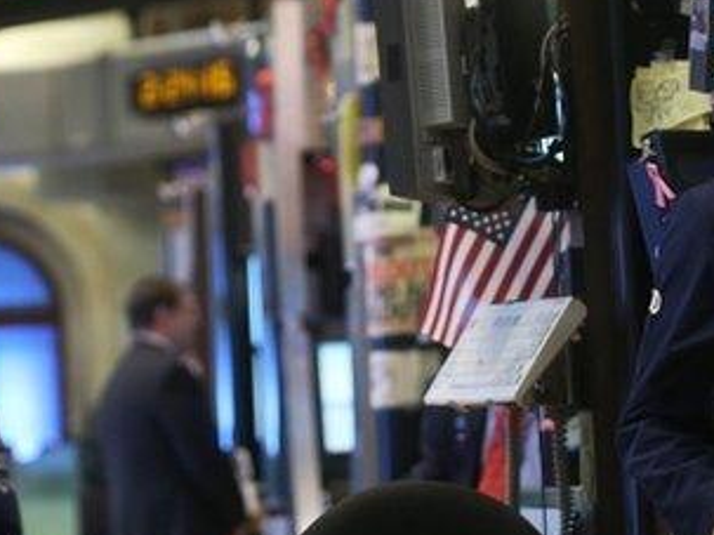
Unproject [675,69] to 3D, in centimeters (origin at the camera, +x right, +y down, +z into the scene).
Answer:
(52, -32, 452)

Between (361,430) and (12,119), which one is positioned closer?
(361,430)

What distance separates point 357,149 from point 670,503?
13.2 ft

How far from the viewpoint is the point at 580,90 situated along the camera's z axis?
15.2ft

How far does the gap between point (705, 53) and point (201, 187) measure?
9.18 meters

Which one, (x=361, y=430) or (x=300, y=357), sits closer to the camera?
(x=361, y=430)

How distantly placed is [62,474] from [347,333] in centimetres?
845

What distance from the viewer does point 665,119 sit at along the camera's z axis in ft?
14.8

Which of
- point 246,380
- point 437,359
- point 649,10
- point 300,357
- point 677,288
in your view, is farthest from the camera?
point 246,380

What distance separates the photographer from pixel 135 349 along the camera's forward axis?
1039cm

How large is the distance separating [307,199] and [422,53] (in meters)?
4.32

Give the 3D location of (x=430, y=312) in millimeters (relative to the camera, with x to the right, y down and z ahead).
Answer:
(149, 92, 5681)

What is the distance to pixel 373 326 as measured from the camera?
23.8ft

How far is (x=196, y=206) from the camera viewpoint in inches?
528

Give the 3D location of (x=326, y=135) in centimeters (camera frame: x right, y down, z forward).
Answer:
(-10, -42, 883)

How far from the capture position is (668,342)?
3553 millimetres

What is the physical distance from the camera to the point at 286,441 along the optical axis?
9.55m

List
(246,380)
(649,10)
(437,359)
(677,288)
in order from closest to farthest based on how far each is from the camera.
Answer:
(677,288), (649,10), (437,359), (246,380)

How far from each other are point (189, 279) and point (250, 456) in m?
3.30

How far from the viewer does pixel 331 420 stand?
889cm

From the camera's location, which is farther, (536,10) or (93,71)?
(93,71)

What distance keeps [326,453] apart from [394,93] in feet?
13.6

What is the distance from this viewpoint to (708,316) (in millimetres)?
3532
